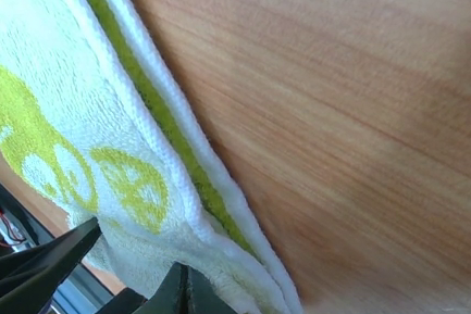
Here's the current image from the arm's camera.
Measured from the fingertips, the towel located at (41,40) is 9cm away.
